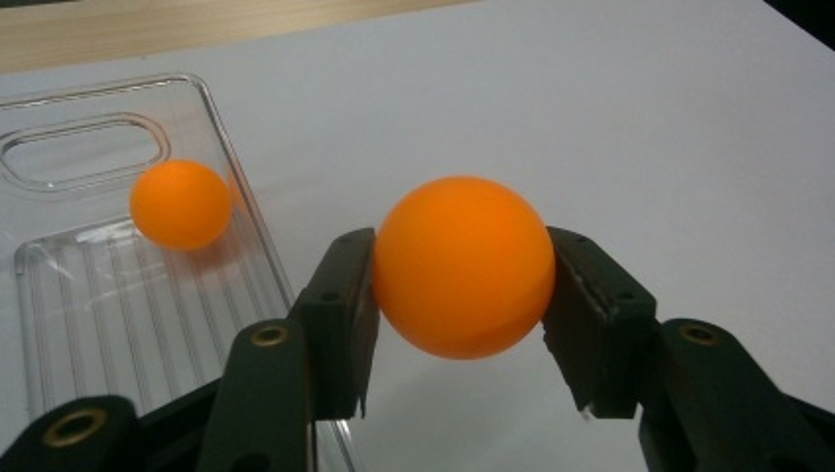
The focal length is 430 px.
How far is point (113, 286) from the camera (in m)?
0.189
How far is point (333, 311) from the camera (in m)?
0.071
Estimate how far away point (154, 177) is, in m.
0.175
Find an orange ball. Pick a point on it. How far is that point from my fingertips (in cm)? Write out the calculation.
Where the fingertips would meet: pixel (454, 264), depth ≈ 11.4 cm
Orange ball: pixel (182, 201), depth ≈ 17.7 cm
Ahead = object depth − fingertip depth = 17.7 − 11.4 = 6.3 cm
Right of the fingertips ≈ -10.7 cm
Down from the fingertips ≈ -2.2 cm
Total distance = √(ahead² + right² + down²) = √(6.3² + (-10.7)² + (-2.2)²) = 12.6 cm
